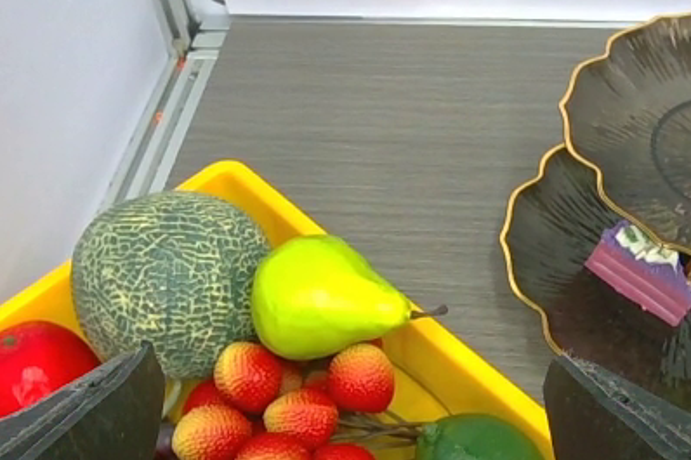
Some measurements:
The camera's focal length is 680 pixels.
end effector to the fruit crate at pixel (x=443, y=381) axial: 134 millimetres.
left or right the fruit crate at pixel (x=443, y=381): Right.
